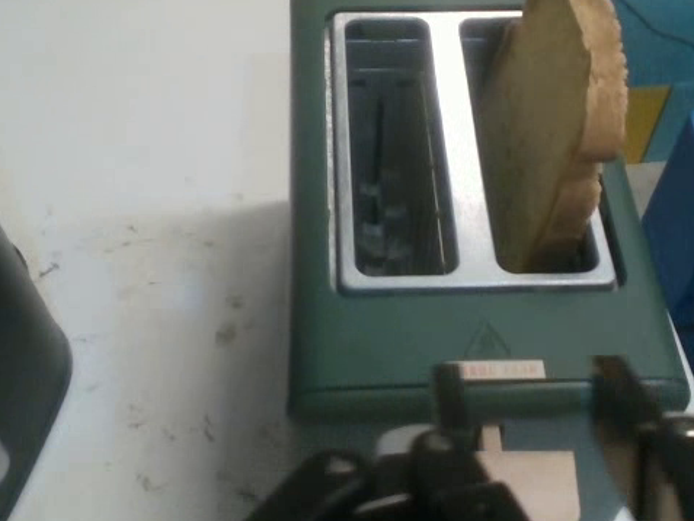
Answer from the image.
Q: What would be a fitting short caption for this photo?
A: Bread in a green toaster
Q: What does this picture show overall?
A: A gripper is in front of a green two-slot toaster on a white surface, with a slice of bread sticking out of the right slot.
Q: Tell me the distance from the camera to the toaster at pixel (341, 350).
A: 27.5 cm
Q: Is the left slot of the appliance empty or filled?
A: Empty
